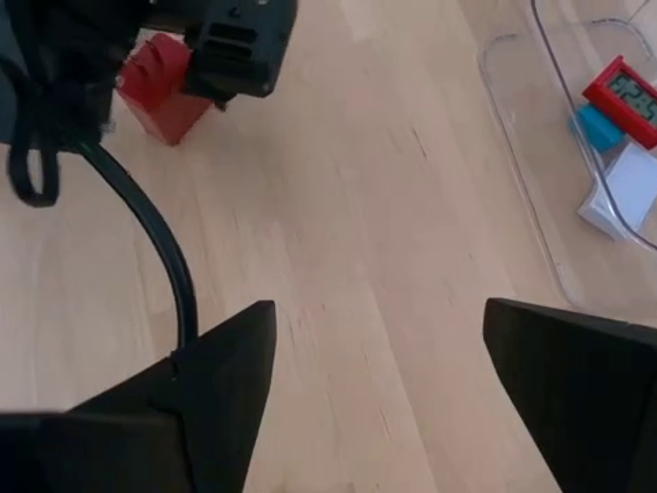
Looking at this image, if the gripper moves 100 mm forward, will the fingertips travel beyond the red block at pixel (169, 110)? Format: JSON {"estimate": false}
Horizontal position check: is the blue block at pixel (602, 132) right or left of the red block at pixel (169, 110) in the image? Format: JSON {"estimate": "right"}
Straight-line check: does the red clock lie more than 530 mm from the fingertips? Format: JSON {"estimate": false}
